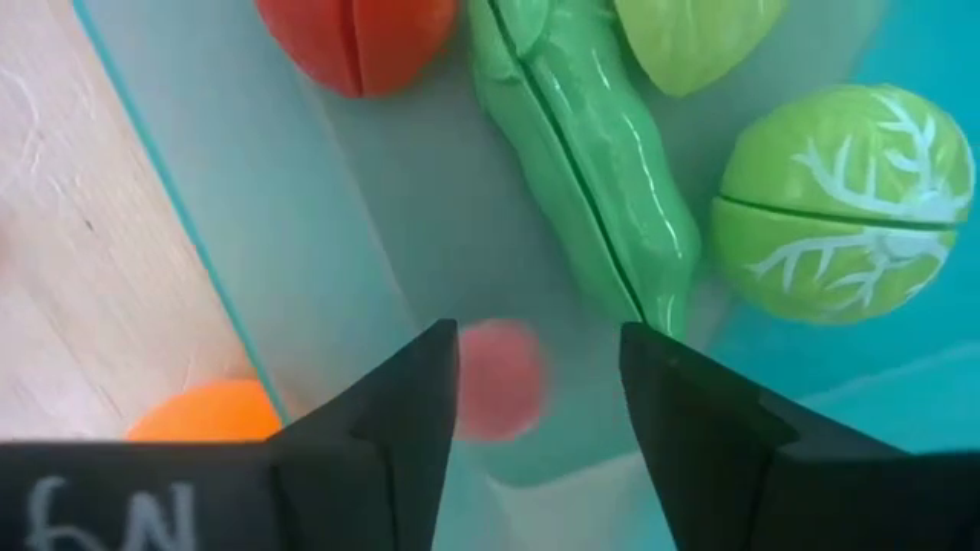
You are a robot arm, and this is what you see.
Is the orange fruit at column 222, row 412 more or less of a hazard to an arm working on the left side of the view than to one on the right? More.
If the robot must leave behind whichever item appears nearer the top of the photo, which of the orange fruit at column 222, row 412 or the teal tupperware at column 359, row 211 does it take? The orange fruit.
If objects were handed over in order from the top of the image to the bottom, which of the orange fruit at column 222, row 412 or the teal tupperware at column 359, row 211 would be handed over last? The orange fruit.
